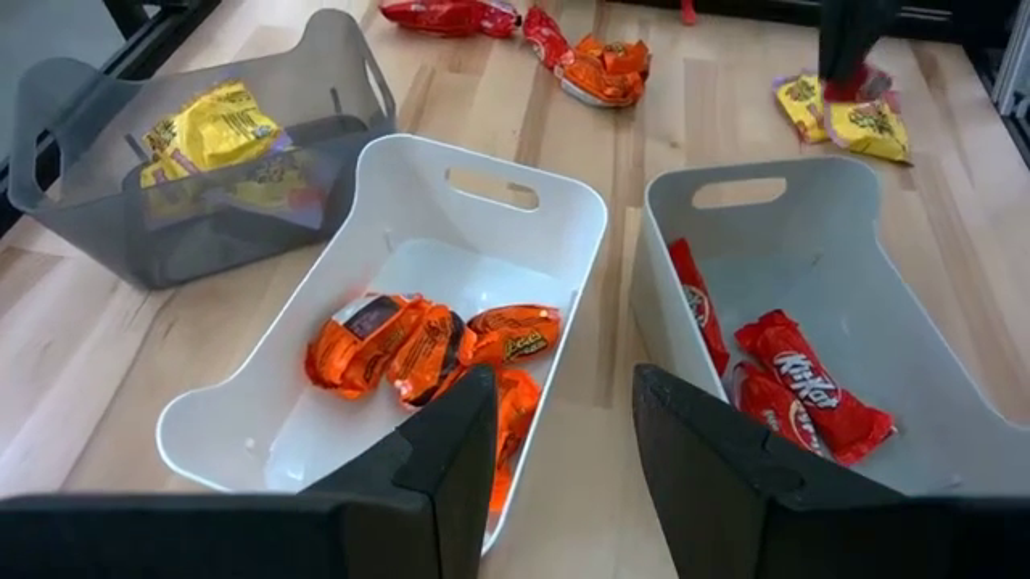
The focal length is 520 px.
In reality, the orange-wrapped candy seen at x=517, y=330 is 0.032 meters wide.
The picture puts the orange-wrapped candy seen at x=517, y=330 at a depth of 0.287 meters.
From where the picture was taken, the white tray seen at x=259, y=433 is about 0.257 meters away.
